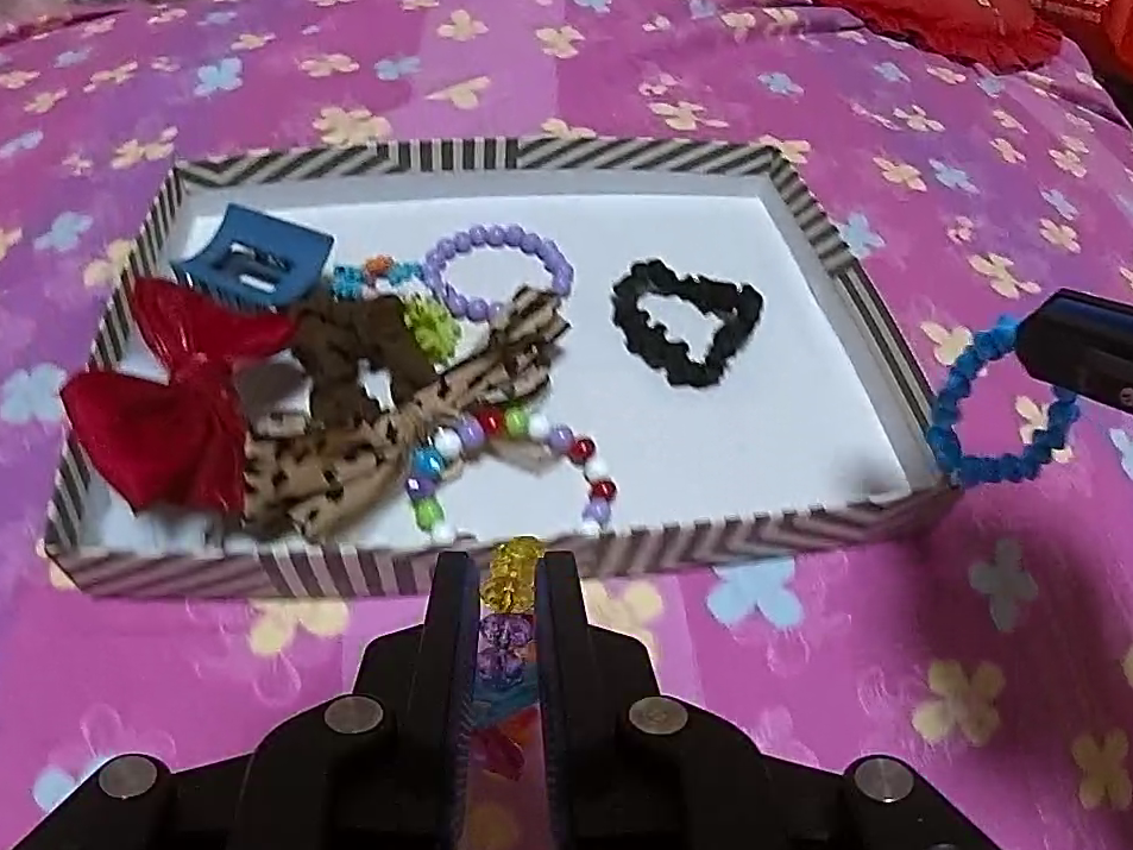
the black scrunchie at [736, 303] width estimate: 6 cm
which nearer the brown scrunchie at [340, 335] vs the red bow at [168, 438]: The red bow
depth to the leopard-print bow at [314, 480]: 23 cm
point-to-point distance the red bow at [168, 438]–the leopard-print bow at [314, 480]: 5 cm
